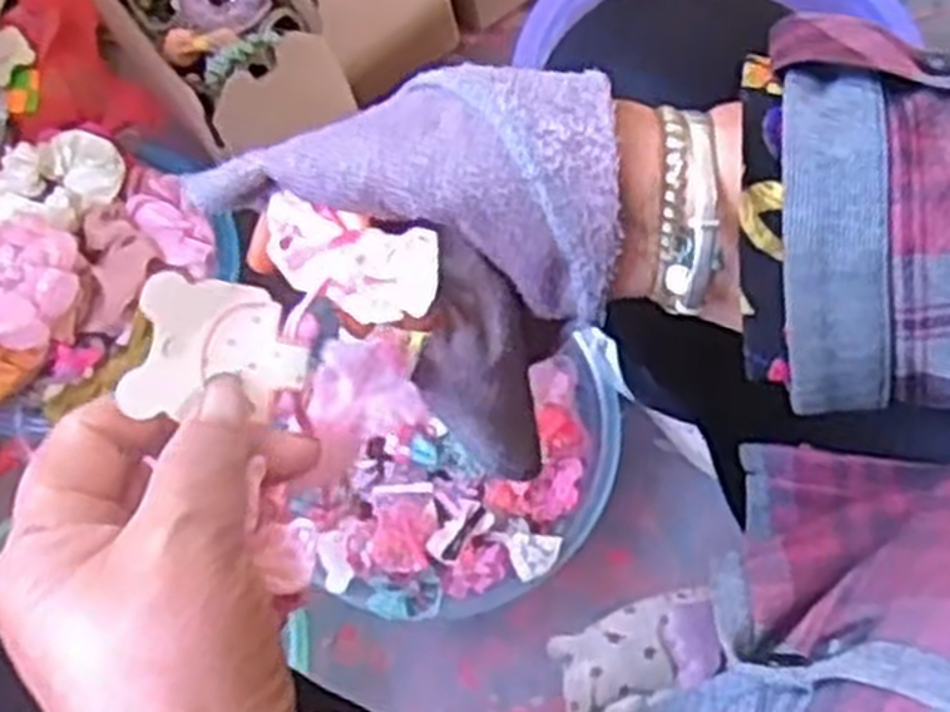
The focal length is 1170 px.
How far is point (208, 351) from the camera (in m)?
0.325
